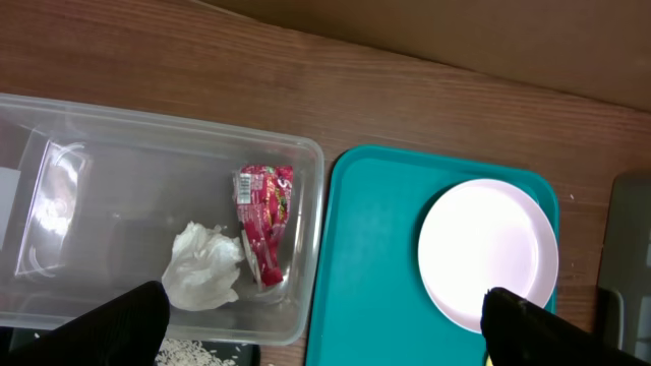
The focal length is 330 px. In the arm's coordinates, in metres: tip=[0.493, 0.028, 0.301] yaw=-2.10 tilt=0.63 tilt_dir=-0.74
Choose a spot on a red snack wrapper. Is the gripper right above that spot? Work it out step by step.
Red snack wrapper: pixel (262, 182)
Spot straight below the gripper: (285, 250)
Gap right in the image ~ -0.030 m
Gap up in the image ~ 0.076 m
Image right, in the arm's axes = (cos(yaw), sin(yaw)) = (cos(-2.10), sin(-2.10)) = (-0.505, -0.863)
Image up, in the arm's axes = (-sin(yaw), cos(yaw)) = (0.863, -0.505)
Move = gap right * image right + gap up * image up = -0.030 * (-0.505, -0.863) + 0.076 * (0.863, -0.505) = (0.081, -0.012) m
Goal = tip + move = (0.493, 0.028) + (0.081, -0.012) = (0.574, 0.016) m
Distance to move = sqrt(0.081**2 + (-0.012)**2) = 0.082 m
Lined up (within 0.02 m)? 0.082 >= 0.02, so no
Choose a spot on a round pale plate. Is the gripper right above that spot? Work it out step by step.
Round pale plate: pixel (486, 242)
Spot straight below the gripper: (285, 250)
Gap right in the image ~ 0.258 m
Gap up in the image ~ 0.011 m
Image right, in the arm's axes = (cos(yaw), sin(yaw)) = (cos(-2.10), sin(-2.10)) = (-0.505, -0.863)
Image up, in the arm's axes = (-sin(yaw), cos(yaw)) = (0.863, -0.505)
Move = gap right * image right + gap up * image up = 0.258 * (-0.505, -0.863) + 0.011 * (0.863, -0.505) = (-0.121, -0.228) m
Goal = tip + move = (0.493, 0.028) + (-0.121, -0.228) = (0.372, -0.200) m
Distance to move = sqrt((-0.121)**2 + (-0.228)**2) = 0.258 m
Lined up (within 0.02 m)? 0.258 >= 0.02, so no
